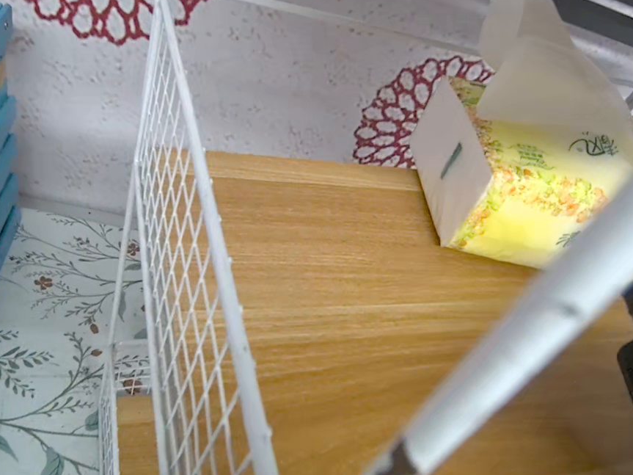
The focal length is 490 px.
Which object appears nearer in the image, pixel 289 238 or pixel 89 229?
pixel 289 238

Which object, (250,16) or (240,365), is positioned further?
(250,16)

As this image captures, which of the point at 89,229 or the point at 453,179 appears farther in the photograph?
the point at 89,229

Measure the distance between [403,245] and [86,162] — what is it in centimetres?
39.1

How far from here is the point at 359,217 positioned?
0.250 metres

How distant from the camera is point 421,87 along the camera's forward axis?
1.669 ft

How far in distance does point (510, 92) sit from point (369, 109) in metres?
0.278

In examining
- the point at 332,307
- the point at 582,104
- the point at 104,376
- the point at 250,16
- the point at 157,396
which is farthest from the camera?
the point at 250,16

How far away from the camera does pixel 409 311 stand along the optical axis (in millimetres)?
219

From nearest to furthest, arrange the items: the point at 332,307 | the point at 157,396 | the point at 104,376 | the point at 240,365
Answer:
the point at 240,365
the point at 157,396
the point at 332,307
the point at 104,376

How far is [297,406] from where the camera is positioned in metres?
0.168

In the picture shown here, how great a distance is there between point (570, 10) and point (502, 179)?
19.6 cm

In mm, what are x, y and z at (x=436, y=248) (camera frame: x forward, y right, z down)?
(255, 59, 5)

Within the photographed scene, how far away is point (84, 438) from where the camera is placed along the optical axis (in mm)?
365

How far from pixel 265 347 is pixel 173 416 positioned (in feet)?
0.137

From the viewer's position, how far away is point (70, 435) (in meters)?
0.362

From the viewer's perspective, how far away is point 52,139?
0.478 metres

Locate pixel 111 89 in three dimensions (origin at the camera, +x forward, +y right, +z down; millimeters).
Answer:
(454, -197, -131)

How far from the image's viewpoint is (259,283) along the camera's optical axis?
0.199 metres

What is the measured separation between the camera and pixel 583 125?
0.252 meters

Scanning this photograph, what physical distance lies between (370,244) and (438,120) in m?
0.082

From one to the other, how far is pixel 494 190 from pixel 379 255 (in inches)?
2.28

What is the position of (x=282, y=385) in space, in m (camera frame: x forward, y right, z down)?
(0.171, -0.013, 0.048)
